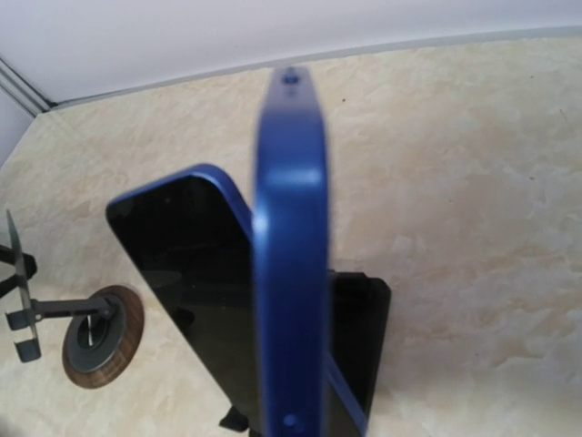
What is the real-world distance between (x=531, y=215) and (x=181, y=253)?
0.694 ft

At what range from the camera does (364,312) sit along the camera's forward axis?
0.275 meters

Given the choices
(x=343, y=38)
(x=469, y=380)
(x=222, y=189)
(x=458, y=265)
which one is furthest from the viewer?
(x=343, y=38)

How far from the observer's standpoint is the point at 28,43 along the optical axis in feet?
2.149

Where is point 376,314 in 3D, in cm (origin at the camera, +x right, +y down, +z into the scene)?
(5.4, 5.7, 27.2)

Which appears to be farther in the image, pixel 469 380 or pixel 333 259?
pixel 333 259

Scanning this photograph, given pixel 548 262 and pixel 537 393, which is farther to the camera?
pixel 548 262

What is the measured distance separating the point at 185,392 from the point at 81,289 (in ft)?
0.602

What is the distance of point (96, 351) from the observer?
35.5 cm

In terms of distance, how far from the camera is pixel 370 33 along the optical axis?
443mm

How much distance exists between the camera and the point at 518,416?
21.1 centimetres

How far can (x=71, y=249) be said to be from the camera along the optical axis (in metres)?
0.475

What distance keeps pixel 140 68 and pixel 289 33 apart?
254 millimetres

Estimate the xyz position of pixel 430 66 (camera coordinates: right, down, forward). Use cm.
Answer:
(12.3, -13.0, 37.6)

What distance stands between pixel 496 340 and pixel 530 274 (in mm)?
44

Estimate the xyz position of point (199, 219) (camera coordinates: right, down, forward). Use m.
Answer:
(-0.031, 0.000, 0.164)

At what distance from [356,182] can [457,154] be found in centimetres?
7.7

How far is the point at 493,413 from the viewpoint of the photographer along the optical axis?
0.218m

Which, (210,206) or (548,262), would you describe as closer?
(210,206)

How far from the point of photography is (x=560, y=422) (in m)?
0.200

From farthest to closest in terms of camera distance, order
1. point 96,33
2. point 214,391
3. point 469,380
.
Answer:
point 96,33 > point 214,391 > point 469,380

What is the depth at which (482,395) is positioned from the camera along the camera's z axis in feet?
0.740

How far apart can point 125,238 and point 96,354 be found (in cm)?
21.0
